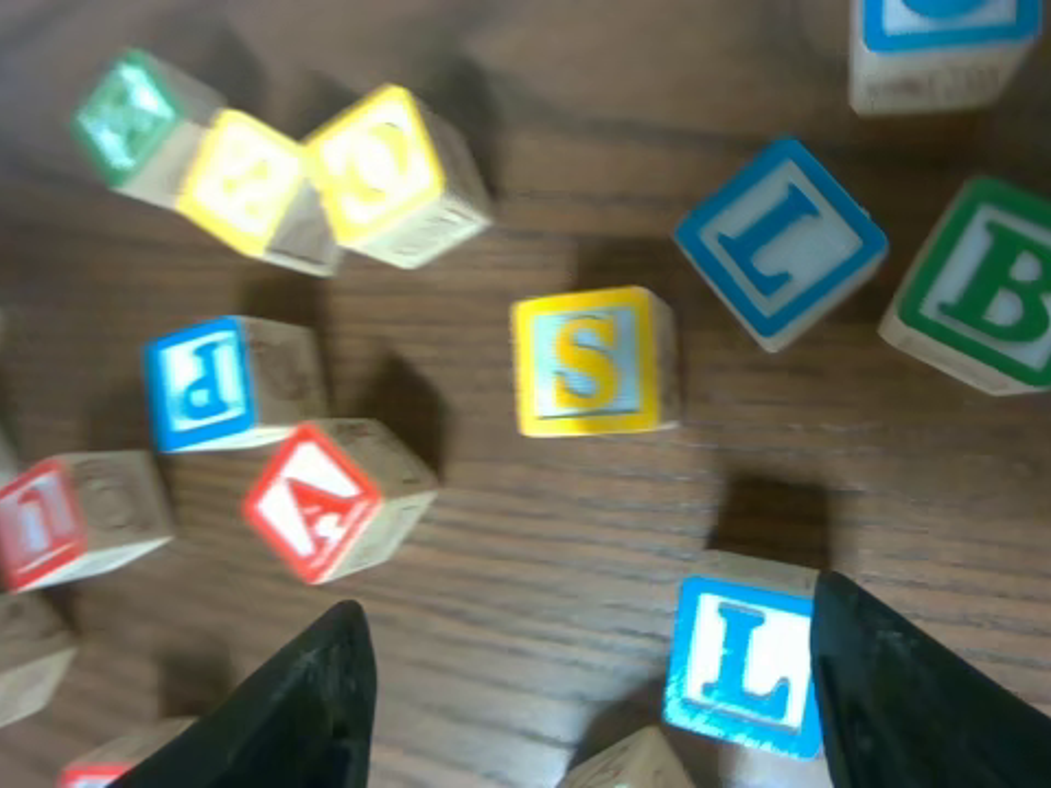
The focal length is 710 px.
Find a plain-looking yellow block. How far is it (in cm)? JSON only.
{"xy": [594, 338], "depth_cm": 14.9}
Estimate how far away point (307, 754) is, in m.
0.076
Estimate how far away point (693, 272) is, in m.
0.174
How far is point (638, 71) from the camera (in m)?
0.180
